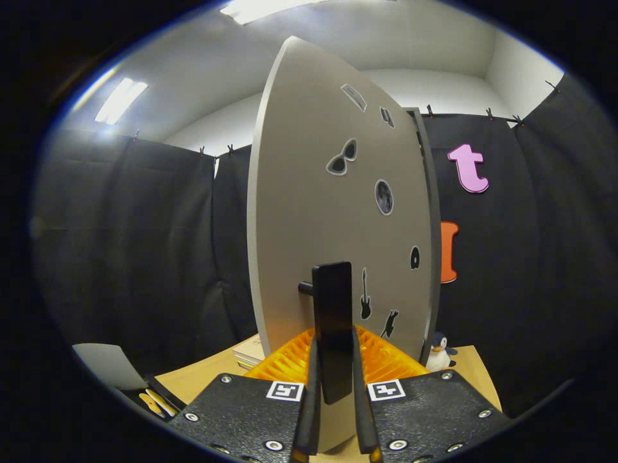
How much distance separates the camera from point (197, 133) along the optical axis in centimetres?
178.9

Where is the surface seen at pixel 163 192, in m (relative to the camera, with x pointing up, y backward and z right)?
(0.264, -0.992, -0.850)

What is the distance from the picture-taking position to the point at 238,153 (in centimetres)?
125.4

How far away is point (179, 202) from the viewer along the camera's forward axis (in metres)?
1.084

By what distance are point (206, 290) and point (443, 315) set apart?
1.292 metres

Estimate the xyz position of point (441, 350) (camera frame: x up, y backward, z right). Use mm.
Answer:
(-446, -480, 418)

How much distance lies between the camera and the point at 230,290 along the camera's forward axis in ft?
3.776

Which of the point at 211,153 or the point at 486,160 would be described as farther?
the point at 211,153

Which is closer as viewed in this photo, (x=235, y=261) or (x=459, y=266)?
(x=459, y=266)

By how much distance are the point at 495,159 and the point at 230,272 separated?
157.3 cm

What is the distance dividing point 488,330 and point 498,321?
71 mm

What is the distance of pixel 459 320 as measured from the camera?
0.712 metres

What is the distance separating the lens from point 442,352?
479 mm

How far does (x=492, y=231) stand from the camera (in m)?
0.667

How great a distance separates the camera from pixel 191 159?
1.170 metres

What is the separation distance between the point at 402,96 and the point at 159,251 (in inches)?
67.62

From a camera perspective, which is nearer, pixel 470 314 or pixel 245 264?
pixel 470 314

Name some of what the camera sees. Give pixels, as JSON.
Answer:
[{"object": "round badge", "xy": [384, 197]}, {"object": "guitar", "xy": [365, 297]}, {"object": "black vertical bar", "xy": [333, 328]}, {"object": "square black-and-white tag", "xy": [284, 390]}, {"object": "shoe cabinet door", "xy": [329, 212]}]
